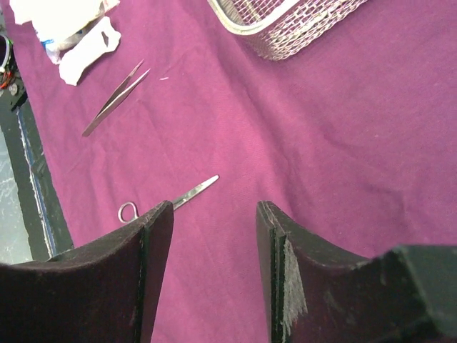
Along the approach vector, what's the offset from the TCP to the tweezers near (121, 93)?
About 20.7 cm
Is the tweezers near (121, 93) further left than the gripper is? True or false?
True
